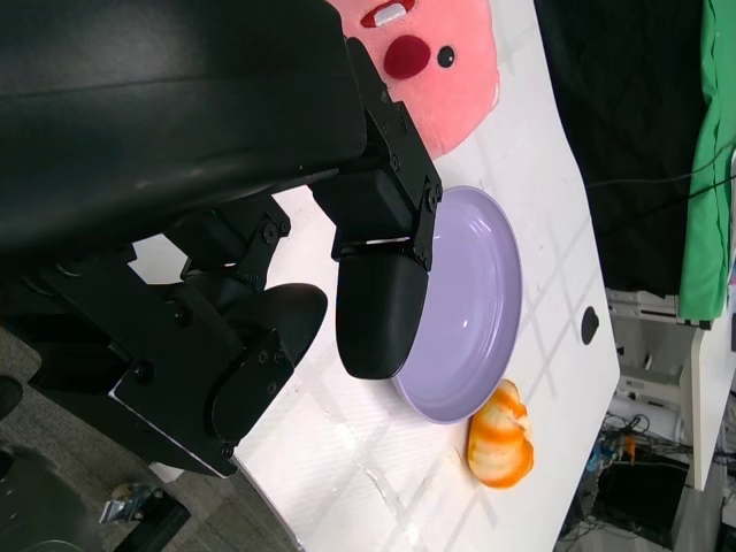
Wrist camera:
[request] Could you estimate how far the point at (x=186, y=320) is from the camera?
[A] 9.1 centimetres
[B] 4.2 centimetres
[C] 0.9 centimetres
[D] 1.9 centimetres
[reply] [A]
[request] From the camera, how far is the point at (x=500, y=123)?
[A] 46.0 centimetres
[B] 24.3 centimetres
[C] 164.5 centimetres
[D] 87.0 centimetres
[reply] [A]
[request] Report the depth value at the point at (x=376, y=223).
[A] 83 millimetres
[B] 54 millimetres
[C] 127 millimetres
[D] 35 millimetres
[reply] [C]
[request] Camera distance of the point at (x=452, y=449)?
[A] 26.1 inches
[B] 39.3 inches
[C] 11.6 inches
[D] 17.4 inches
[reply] [D]
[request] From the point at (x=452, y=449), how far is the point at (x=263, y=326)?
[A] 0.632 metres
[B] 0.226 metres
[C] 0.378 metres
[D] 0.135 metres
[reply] [C]
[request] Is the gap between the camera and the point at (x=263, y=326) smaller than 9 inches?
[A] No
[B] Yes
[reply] [B]
